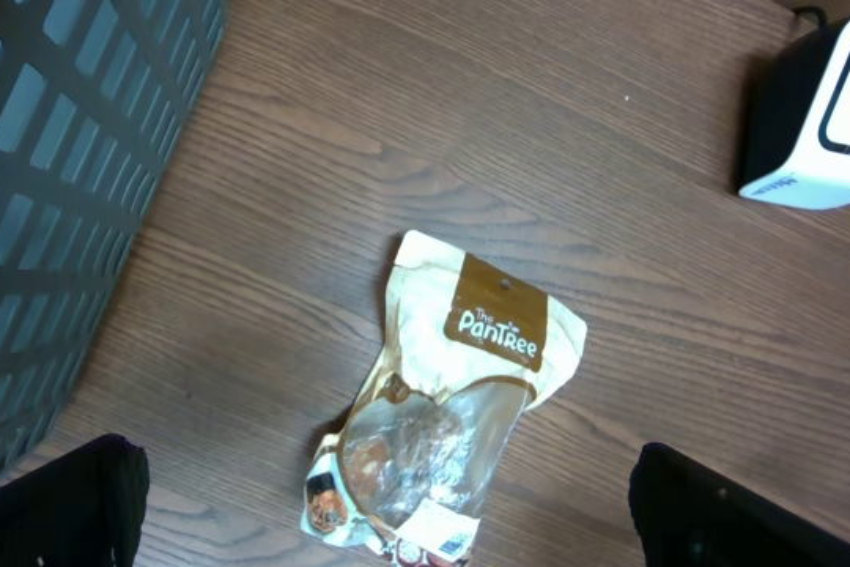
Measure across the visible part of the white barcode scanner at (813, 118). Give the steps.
Physical size: about 13.2 cm
Endpoints: (813, 32), (813, 208)
Size in the image = 208 - 32 = 176 px
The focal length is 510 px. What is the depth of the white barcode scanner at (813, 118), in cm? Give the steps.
Depth = focal length * physical size / size in the image = 510 * 13.2 / 176 = 38.2 cm
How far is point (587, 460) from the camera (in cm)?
39.0
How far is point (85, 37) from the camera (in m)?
0.18
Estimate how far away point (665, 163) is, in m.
0.41
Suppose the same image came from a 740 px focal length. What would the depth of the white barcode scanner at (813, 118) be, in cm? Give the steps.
Depth = focal length * physical size / size in the image = 740 * 13.2 / 176 = 55.5 cm
